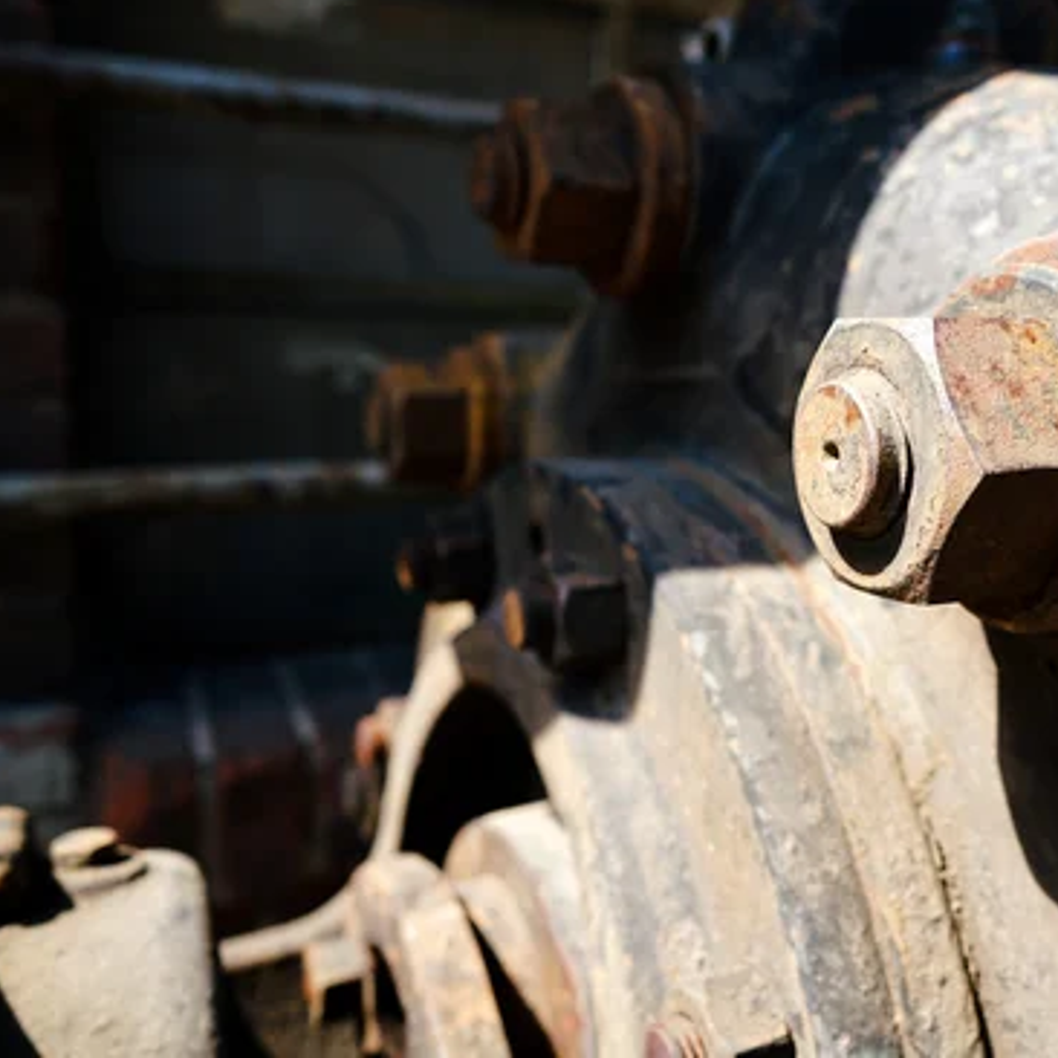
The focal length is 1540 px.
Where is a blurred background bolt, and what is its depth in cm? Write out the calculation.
Location: (591, 183)
Edge pixels: (472, 163), (692, 200)
Size in pixels = sqrt((692 - 472)^2 + (200 - 163)^2) = 223 px
Real size ≈ 5.8 cm
Distance from the camera = focal length * real size / size in pixels = 1540 * 5.8 / 223 = 40.1 cm
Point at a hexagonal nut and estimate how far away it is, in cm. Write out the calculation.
Location: (955, 455)
Edge pixels: (912, 319), (1001, 611)
Size in pixels = sqrt((1001 - 912)^2 + (611 - 319)^2) = 305 px
Real size ≈ 4.8 cm
Distance from the camera = focal length * real size / size in pixels = 1540 * 4.8 / 305 = 24.2 cm
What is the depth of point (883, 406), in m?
0.245
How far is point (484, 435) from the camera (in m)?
0.524
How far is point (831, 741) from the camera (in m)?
0.294
